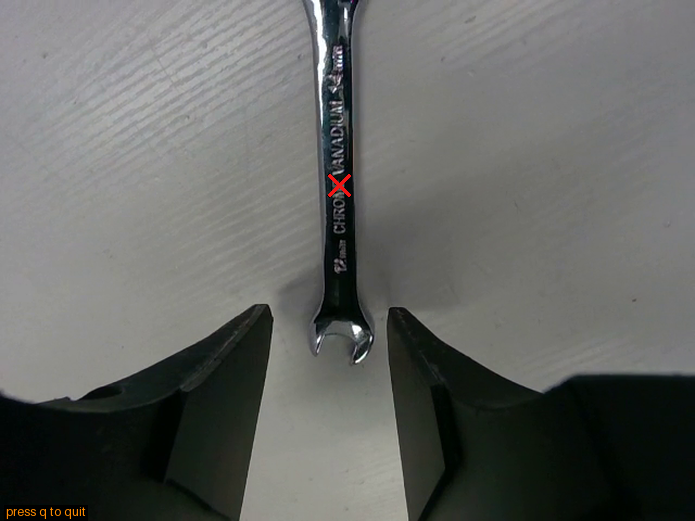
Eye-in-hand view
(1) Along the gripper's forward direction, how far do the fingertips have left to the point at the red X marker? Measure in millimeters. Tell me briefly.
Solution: 24 mm or so.
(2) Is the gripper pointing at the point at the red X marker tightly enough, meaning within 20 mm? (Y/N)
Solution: N.
